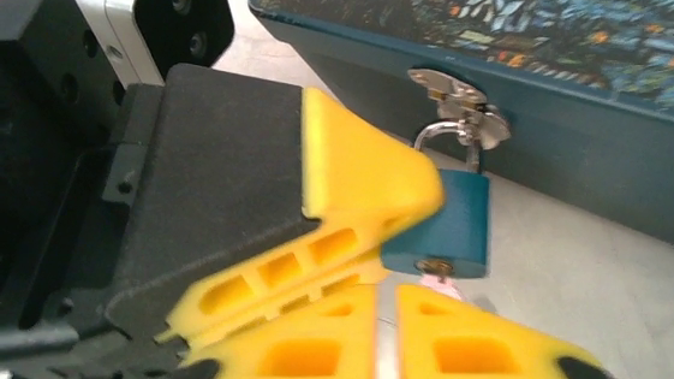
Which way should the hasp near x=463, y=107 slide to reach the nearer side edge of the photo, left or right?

right

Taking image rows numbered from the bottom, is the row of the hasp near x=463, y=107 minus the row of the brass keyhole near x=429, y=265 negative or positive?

positive

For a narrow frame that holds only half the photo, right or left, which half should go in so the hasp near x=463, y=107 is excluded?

left

